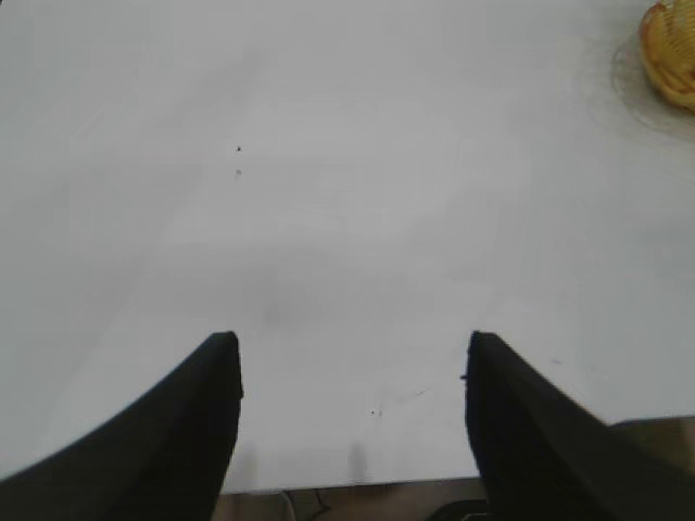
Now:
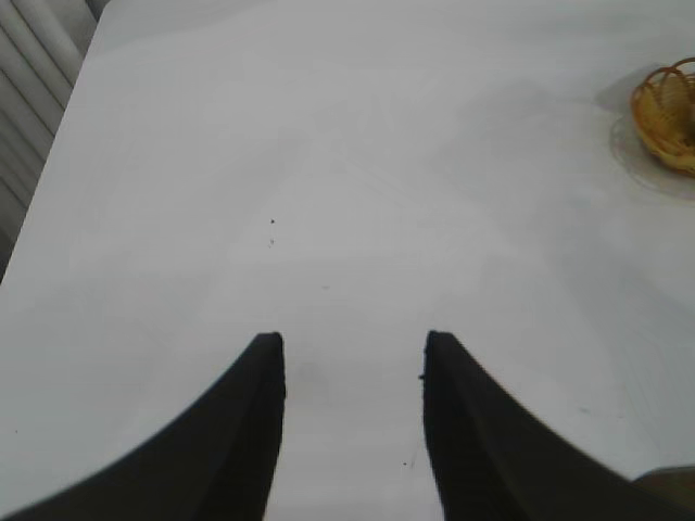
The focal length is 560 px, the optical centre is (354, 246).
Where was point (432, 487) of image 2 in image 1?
[399, 435]
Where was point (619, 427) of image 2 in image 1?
[590, 379]
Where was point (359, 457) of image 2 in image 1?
[327, 403]
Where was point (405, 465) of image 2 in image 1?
[373, 412]
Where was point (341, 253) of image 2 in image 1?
[314, 185]
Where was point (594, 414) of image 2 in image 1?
[566, 365]
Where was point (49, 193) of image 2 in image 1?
out of view
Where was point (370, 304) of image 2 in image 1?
[344, 243]
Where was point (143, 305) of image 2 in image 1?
[98, 235]
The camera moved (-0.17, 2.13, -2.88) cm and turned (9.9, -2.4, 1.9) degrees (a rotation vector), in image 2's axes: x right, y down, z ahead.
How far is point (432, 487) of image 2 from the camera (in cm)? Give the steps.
Match in image 1: (399, 435)
Lens distortion: small
Corrected for the turn = (399, 435) rotated by (-9.9, 2.4, -1.9) degrees = (436, 550)
Shift in y = 550 - 487 = 63 px
Pixels from centre = 550 - 246 = 304 px
Depth = (focal length * move down - pixels from centre * move ahead) / shift = (560 * 2.13 - 304 * (-2.88)) / 63 = (1192.8 - (-875.52)) / 63 = 2068.32 / 63 = 32.8 cm
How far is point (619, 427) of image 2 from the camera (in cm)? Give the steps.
Match in image 1: (590, 379)
Lens distortion: small
Corrected for the turn = (590, 379) rotated by (-9.9, 2.4, -1.9) degrees = (639, 481)
Shift in y = 481 - 427 = 54 px
Pixels from centre = 481 - 246 = 235 px
Depth = (focal length * move down - pixels from centre * move ahead) / shift = (560 * 2.13 - 235 * (-2.88)) / 54 = (1192.8 - (-676.8)) / 54 = 1869.6 / 54 = 34.6 cm
